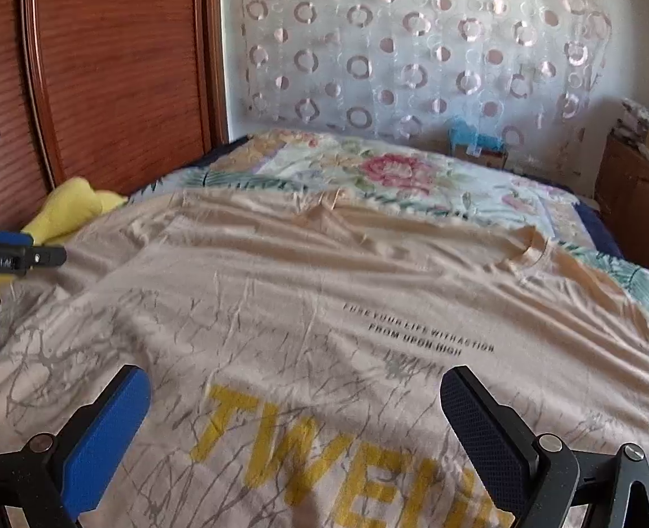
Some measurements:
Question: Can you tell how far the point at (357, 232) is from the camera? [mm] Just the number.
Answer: 257

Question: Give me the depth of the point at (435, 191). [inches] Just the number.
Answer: 42.6

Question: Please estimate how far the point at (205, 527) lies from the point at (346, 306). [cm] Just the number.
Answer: 13.8

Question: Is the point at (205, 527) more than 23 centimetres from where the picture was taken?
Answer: no

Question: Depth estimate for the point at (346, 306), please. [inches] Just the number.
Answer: 7.8

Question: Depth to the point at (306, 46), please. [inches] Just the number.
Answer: 69.0

